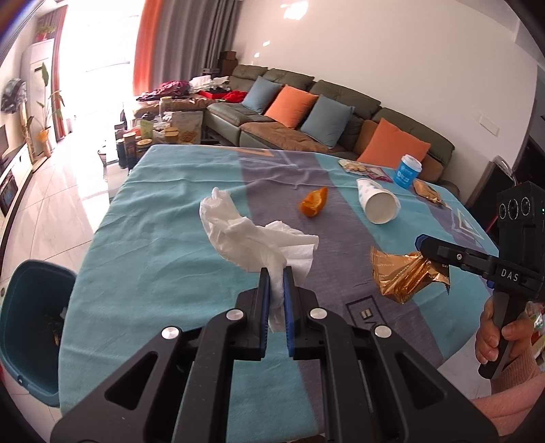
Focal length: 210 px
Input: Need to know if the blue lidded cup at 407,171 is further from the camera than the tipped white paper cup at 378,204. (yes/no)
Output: yes
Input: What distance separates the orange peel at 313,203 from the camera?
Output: 0.284m, roughly.
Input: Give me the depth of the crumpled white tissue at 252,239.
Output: Depth: 0.124m.
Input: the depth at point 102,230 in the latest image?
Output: Looks like 0.182m.
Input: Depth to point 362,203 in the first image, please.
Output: 0.311m or so.
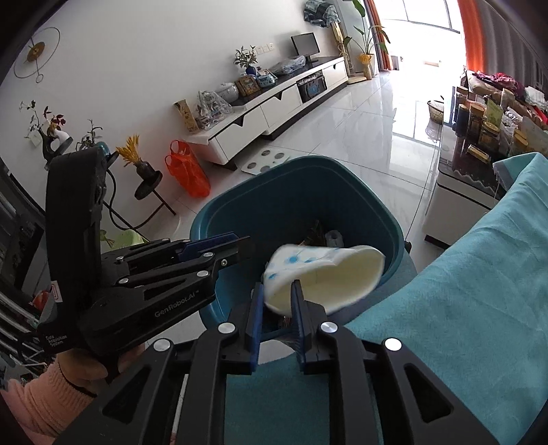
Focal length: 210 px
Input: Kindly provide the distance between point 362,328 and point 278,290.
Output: Best guess: 0.053m.
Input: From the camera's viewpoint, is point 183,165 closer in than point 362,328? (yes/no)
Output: no
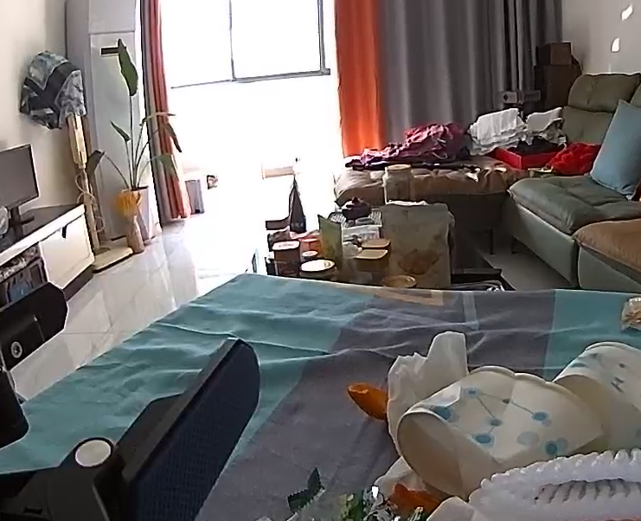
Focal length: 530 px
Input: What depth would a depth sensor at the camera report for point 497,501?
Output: 0.178m from the camera.
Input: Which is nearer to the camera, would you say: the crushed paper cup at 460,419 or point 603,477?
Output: Point 603,477 is closer.
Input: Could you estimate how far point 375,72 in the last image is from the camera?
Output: Point 375,72 in the last image sits about 3.658m away.
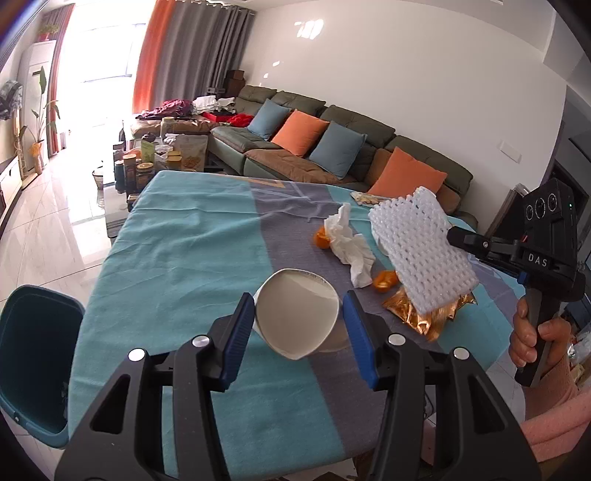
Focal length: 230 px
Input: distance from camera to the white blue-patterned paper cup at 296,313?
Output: 0.132m or so.
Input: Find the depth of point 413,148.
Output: 1.488m from the camera.
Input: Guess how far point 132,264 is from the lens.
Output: Around 0.195m.
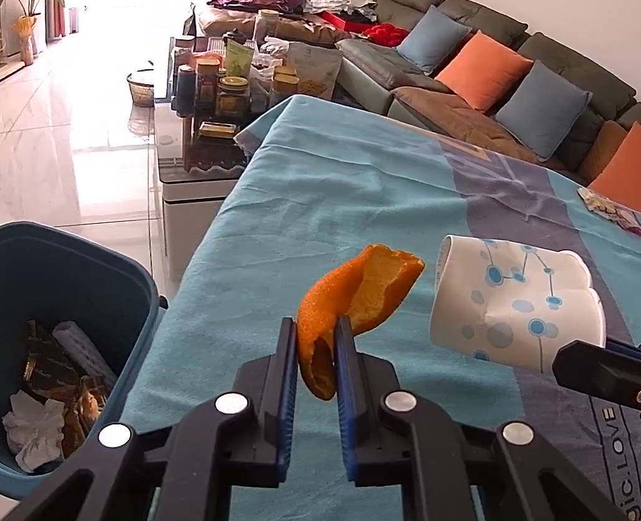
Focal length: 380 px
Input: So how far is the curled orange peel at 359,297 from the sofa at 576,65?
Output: My estimate is 2.022m.
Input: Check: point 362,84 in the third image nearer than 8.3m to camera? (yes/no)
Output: yes
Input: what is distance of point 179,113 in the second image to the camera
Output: 1.300m.
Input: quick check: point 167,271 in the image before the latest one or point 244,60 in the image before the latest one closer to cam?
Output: Point 167,271 in the image before the latest one is closest.
